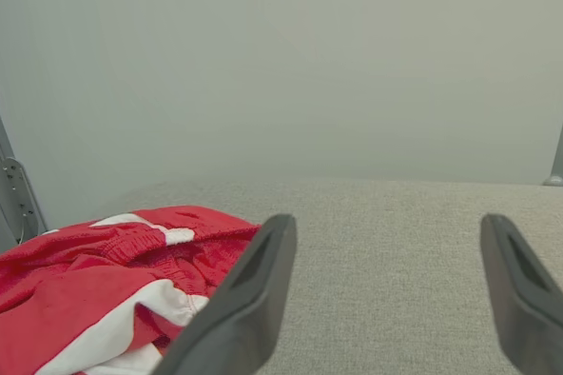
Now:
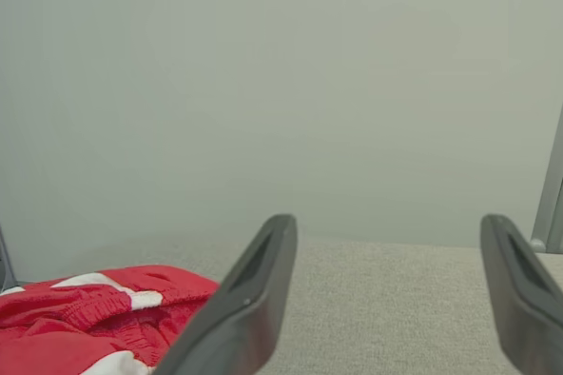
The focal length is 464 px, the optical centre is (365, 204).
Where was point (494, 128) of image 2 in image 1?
[512, 62]
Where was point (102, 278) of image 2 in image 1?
[135, 217]
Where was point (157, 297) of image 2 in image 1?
[189, 233]
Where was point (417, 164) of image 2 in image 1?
[434, 103]
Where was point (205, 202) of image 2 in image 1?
[224, 149]
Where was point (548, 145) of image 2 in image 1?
out of view
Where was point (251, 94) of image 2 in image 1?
[264, 37]
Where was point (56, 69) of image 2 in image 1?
[67, 19]
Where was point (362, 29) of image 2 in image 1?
out of view
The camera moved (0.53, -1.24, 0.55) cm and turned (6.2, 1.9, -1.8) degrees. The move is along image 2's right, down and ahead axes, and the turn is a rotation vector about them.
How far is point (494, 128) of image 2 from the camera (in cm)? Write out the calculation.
In image 1: (512, 62)
Lens distortion: small
Without the rotation = (512, 62) rotated by (-6.2, -1.9, 1.8) degrees = (495, 121)
Parallax in y = 121 - 128 = -7 px, too small to triangulate
Estimated depth ≈ 73.8 cm
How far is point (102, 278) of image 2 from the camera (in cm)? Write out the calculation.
In image 1: (135, 217)
Lens distortion: small
Without the rotation = (135, 217) rotated by (-6.2, -1.9, 1.8) degrees = (112, 261)
Parallax in y = 261 - 278 = -17 px
Pixels from centre = 261 - 204 = 57 px
Depth = (focal length · move down - pixels from centre · move ahead) / parallax = (464 · (-1.24) - 57 · 0.55) / (-17) = (-575.36 - 31.35) / (-17) = -606.71 / (-17) = 35.7 cm
